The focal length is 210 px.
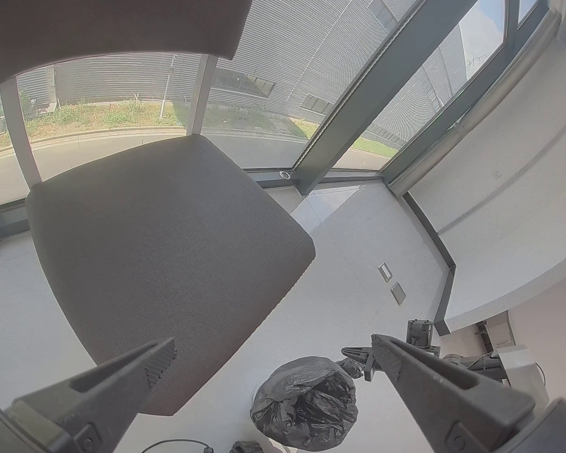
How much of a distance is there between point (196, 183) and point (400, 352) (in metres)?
0.358

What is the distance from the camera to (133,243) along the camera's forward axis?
229 mm

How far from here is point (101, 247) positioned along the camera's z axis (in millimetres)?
203

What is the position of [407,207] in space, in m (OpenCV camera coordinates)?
(1.483, -0.237, 2.287)

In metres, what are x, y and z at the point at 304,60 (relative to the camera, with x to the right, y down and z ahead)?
(0.089, -0.603, 0.645)

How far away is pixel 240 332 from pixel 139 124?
0.639m

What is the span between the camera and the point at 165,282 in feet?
0.739

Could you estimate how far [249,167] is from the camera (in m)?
1.047

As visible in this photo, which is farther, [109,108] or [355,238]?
[355,238]

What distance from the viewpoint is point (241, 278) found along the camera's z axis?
28.3cm

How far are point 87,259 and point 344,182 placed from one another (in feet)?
5.678

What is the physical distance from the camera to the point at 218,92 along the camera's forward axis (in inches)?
23.57

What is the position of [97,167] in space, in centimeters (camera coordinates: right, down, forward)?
(-29.7, -10.0, 25.6)

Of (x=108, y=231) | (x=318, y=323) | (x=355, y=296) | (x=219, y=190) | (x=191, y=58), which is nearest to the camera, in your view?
(x=108, y=231)

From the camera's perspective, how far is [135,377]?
0.174 ft

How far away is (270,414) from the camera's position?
1.235 ft

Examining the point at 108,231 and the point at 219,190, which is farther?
the point at 219,190

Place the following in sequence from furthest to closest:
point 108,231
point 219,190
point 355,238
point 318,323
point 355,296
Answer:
1. point 355,238
2. point 355,296
3. point 318,323
4. point 219,190
5. point 108,231

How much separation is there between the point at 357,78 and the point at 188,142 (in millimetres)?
868

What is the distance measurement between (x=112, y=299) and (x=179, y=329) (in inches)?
3.39

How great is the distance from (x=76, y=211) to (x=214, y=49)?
0.343 m

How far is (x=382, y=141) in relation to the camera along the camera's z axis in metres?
1.583

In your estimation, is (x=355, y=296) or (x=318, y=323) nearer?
(x=318, y=323)
